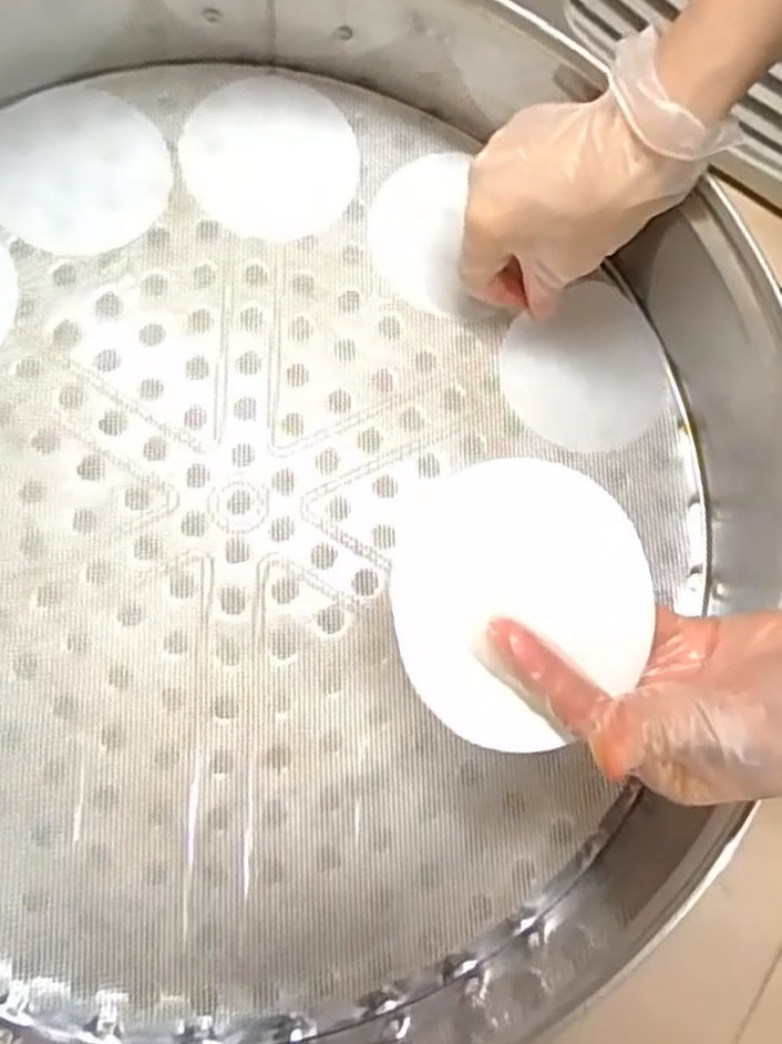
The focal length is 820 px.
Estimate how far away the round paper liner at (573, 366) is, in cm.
45.5
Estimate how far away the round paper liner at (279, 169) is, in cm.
46.0
